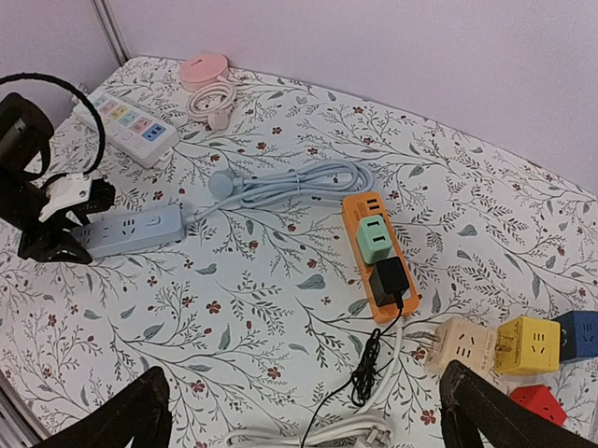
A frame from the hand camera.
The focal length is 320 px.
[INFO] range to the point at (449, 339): 27.8 centimeters
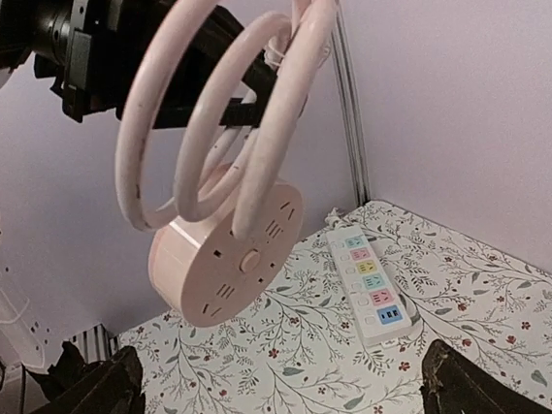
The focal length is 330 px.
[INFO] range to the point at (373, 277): 56.2 centimeters
